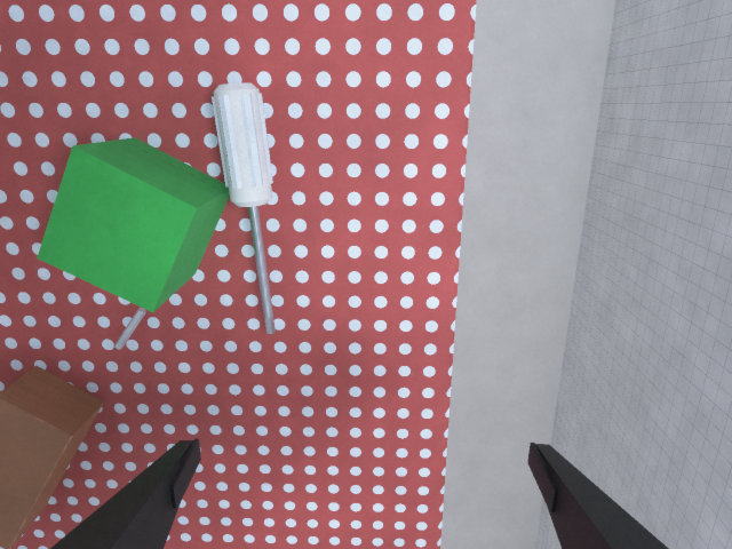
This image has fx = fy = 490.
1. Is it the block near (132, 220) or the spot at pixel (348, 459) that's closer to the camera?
the block near (132, 220)
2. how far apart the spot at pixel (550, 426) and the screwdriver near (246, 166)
106.0cm
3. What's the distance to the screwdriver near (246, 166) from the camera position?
24.0cm
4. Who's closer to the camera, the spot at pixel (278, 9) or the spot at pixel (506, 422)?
the spot at pixel (278, 9)
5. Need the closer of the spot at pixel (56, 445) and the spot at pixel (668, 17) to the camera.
the spot at pixel (56, 445)
